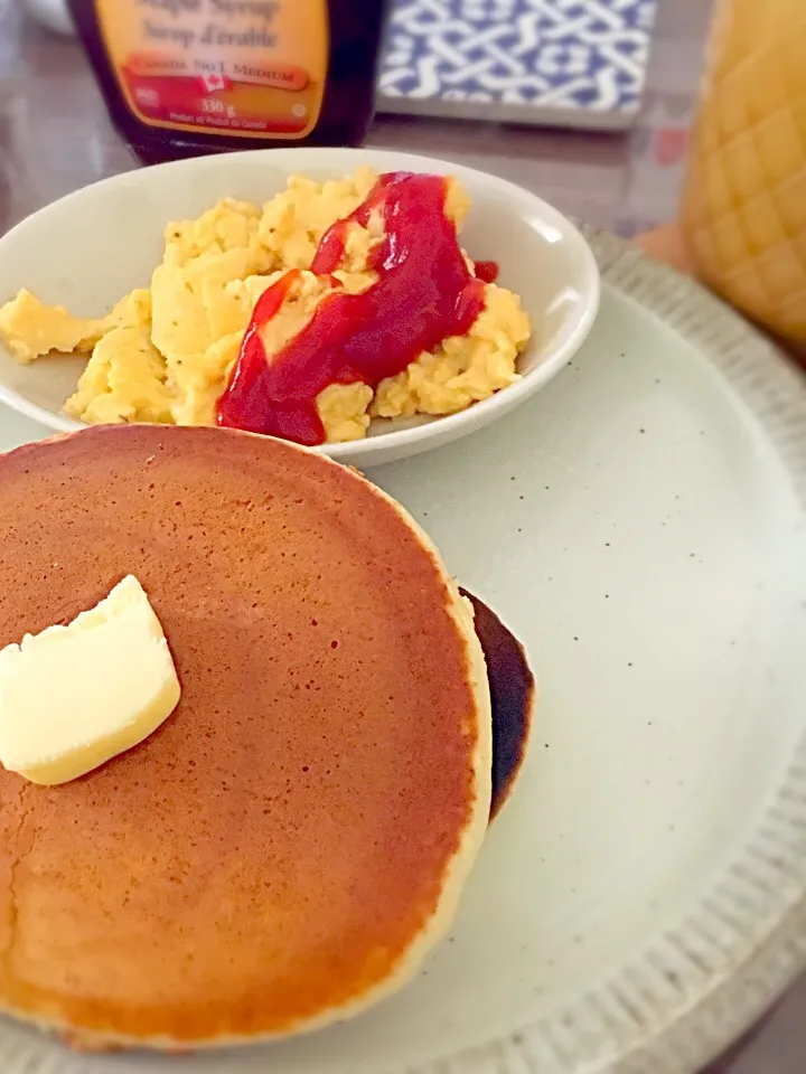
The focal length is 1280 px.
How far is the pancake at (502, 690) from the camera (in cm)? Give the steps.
Opposite edges: (462, 588), (492, 821)
Physical size ≈ 4.5 cm
Size in pixels = √((492 − 462)² + (821 − 588)²) = 235 px
Distance = focal length × physical size / size in pixels = 1280 × 4.5 / 235 = 24.5 cm
